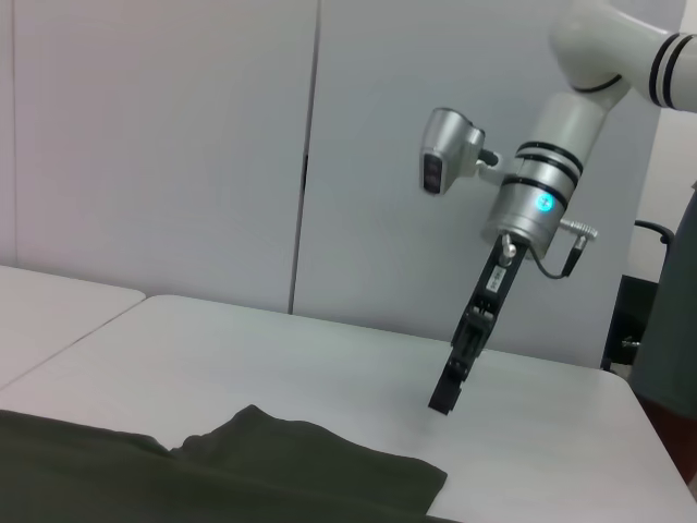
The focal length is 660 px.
Does the camera see the surface at (64,409) from a shorter distance than the surface at (351,63)?
A: No
B: Yes
=> B
What's the z-distance of the surface at (422,106) from the camera?
A: 0.139 meters
B: 0.438 meters
C: 0.778 meters
D: 0.247 meters
=> C
How far is the surface at (467,198) from me, looking through this camera?
A: 1.712 meters
B: 0.373 meters
C: 0.799 meters
D: 0.174 meters
=> C
Taking depth into account, what's the distance between the surface at (467,198) and the surface at (64,409)?
A: 1.768 meters
B: 0.494 meters
C: 0.934 meters
=> B
Let me check the distance from the surface at (34,355) to the surface at (351,63).
A: 0.224 meters
B: 0.467 meters
=> B
Is the surface at (34,355) or is the surface at (47,209) the farther one from the camera?
A: the surface at (47,209)
B: the surface at (34,355)
=> A
Measure how far the surface at (47,209) and the surface at (95,223) are from each other.
A: 0.007 meters
B: 0.015 meters
C: 0.032 meters
D: 0.067 meters
=> D
Need depth of the surface at (95,223) from the camera.
A: 0.103 meters
B: 0.877 meters
C: 0.211 meters
D: 0.430 meters
=> B
